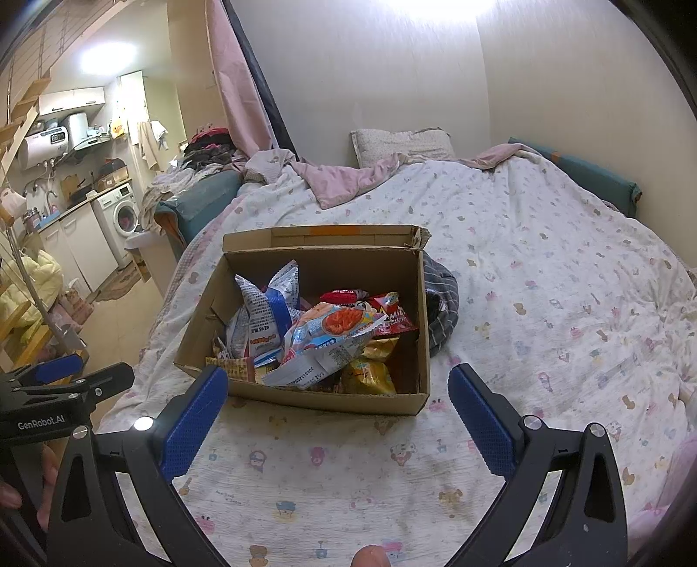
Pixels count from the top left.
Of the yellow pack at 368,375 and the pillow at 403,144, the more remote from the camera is the pillow.
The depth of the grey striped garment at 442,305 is 338 millimetres.
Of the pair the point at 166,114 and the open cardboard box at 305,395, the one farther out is the point at 166,114.
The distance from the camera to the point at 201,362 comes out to 316 millimetres.
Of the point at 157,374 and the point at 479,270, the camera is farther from the point at 479,270.
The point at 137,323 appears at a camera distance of 1343 millimetres.
